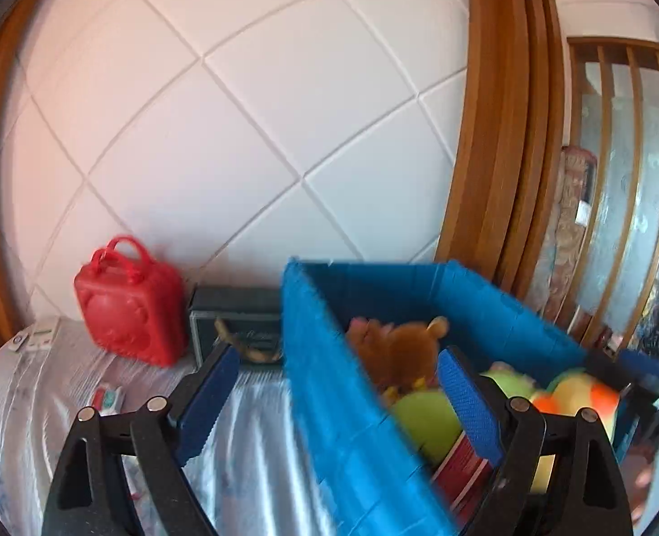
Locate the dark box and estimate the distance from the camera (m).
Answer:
[238, 322], 0.549 m

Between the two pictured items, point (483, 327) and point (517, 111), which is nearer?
point (483, 327)

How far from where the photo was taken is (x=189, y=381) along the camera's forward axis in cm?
8.3

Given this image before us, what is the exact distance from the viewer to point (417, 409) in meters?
0.243

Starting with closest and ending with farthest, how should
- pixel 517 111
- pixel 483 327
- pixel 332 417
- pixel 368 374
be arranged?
pixel 332 417, pixel 368 374, pixel 483 327, pixel 517 111

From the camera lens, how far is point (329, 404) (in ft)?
0.887

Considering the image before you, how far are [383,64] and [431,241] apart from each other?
57.2cm

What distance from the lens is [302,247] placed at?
0.746m

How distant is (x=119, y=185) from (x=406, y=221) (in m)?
0.816

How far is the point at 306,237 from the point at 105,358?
0.643m

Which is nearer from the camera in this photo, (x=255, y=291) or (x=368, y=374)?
(x=368, y=374)

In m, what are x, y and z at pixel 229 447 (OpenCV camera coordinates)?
(-0.185, 0.327, 0.409)

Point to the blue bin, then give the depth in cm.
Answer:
[337, 399], 25.4 cm

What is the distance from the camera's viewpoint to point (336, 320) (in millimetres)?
583

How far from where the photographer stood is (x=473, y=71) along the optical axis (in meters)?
0.576

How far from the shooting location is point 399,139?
704 mm

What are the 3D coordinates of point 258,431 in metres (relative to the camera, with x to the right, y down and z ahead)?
(-0.139, 0.314, 0.457)

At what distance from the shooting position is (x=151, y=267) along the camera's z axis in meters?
0.513

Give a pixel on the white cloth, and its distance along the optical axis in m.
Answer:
(256, 440), 0.436 m

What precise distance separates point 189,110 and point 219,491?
0.784 m
